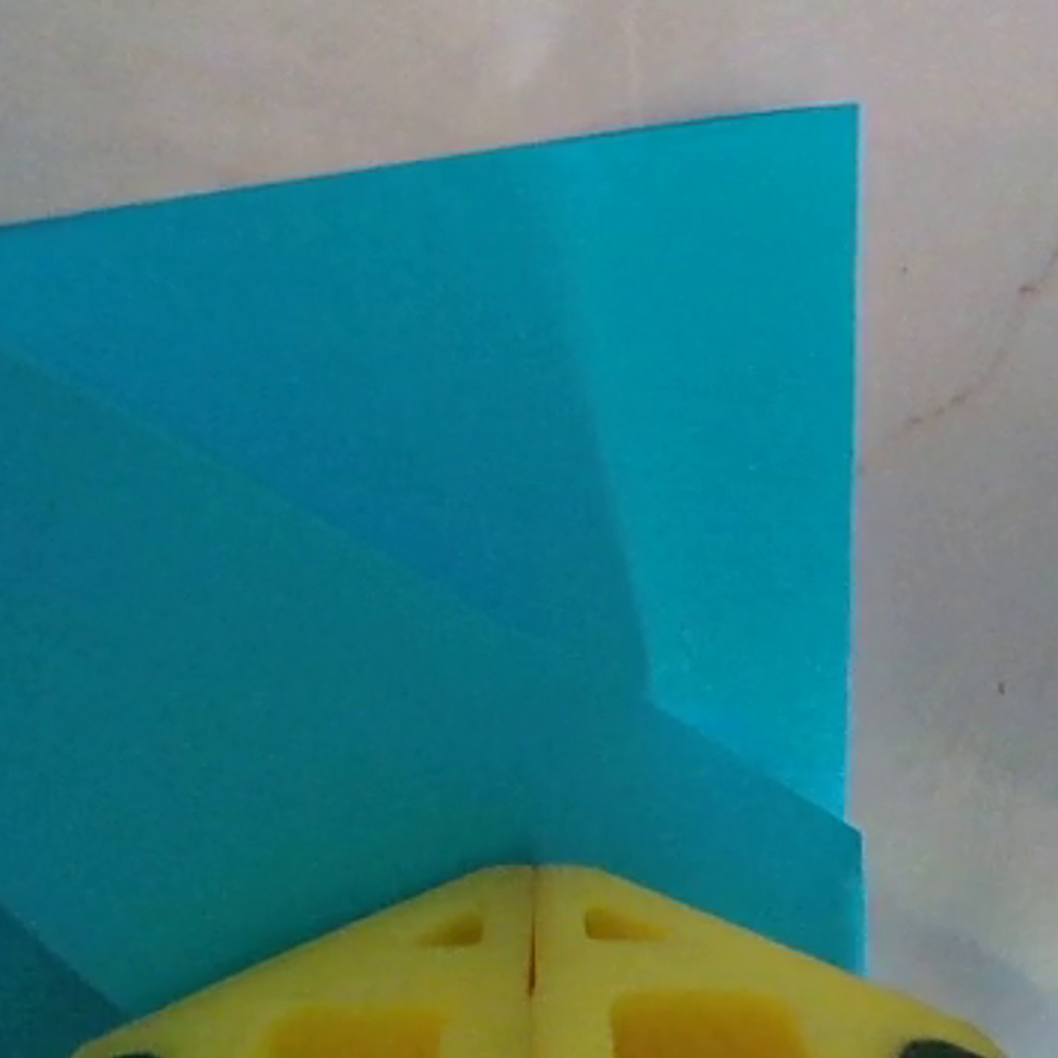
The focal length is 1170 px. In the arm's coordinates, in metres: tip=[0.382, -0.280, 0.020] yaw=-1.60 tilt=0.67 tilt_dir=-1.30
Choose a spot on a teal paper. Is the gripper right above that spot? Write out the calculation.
Teal paper: at (554, 372)
Where the gripper would land: (531, 926)
Error right in the picture: about 0.002 m
Error up in the picture: about 0.045 m
Picture right, in the arm's axes = (cos(yaw), sin(yaw)) = (cos(-1.60), sin(-1.60)) = (-0.029, -1.000)
Picture up, in the arm's axes = (-sin(yaw), cos(yaw)) = (1.000, -0.029)
Move = error right * picture right + error up * picture up = 0.002 * (-0.029, -1.000) + 0.045 * (1.000, -0.029) = (0.045, -0.003) m
New position = tip + move = (0.382, -0.280) + (0.045, -0.003) = (0.427, -0.283) m
Length of the move = sqrt(0.045^2 + (-0.003)^2) = 0.045 m
Lined up (within 0.02 m)? 0.045 >= 0.02, so no
